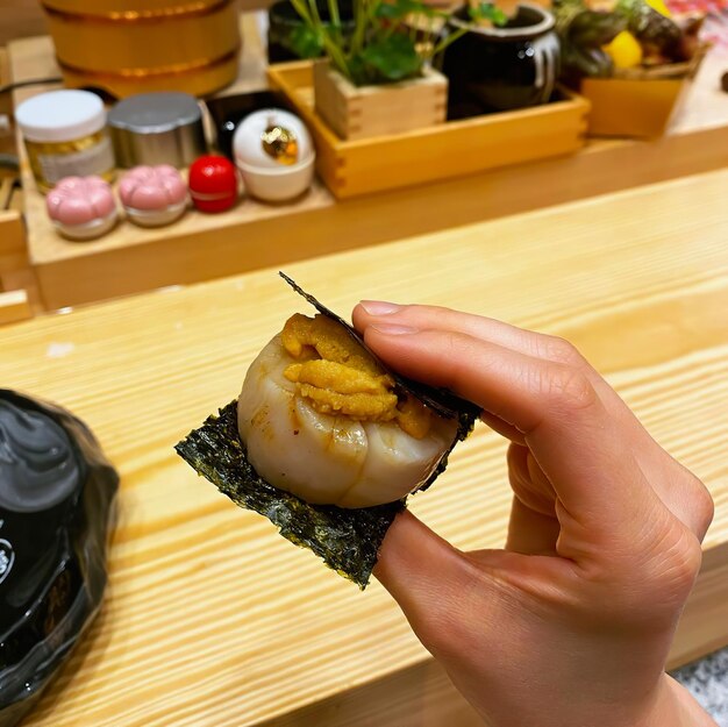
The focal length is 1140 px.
Can you tell how far the metal canister lid at <157, 129> is from the camera in cm? Answer: 99
Which lies at the greater depth: the surface at <44, 551> or the glass spice jar at <65, 136>? Answer: glass spice jar at <65, 136>
From where this photo was taken, how far away is the white jar lid at <61, 115> in cm? Answer: 95
Say the depth of the wooden tray at <430, 140>. Use cm. Answer: 98
distance from the white jar lid at <61, 115> to the glass spice jar at <65, 136> in cm? Answer: 2
What's the depth of the surface at <719, 119> in this frame in cm? Answer: 110
